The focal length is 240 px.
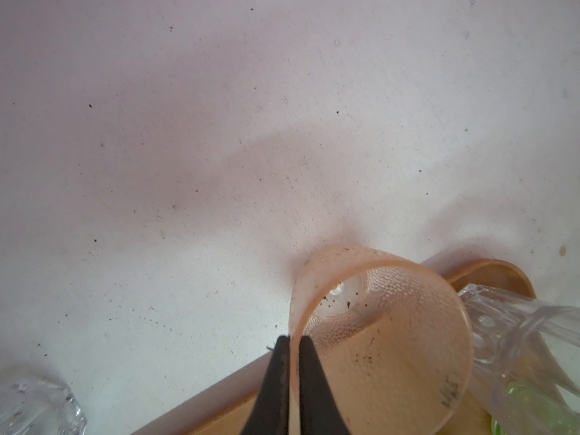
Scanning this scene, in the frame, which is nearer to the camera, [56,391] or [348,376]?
[348,376]

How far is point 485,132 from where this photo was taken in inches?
6.59

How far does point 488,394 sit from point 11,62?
1.044 feet

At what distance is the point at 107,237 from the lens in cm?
15.3

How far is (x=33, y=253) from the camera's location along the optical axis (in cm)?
15.0

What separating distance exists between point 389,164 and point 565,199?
0.460 feet

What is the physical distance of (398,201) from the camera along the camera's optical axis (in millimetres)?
166

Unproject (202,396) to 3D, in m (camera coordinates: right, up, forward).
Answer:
(-0.059, -0.114, 0.168)

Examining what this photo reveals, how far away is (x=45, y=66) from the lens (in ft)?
0.47

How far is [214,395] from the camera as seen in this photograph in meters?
0.17

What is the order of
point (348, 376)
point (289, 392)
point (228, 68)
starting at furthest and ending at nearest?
point (228, 68) → point (348, 376) → point (289, 392)

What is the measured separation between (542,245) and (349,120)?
6.73 inches

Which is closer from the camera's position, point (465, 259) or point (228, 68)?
point (228, 68)

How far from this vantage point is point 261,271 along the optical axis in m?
0.16

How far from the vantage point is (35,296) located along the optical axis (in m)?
0.15

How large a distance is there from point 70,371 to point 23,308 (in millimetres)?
47

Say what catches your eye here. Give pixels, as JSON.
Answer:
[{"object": "pink dimpled tumbler", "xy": [384, 339]}]

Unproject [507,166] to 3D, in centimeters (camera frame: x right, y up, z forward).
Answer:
(15.5, 3.4, 17.1)
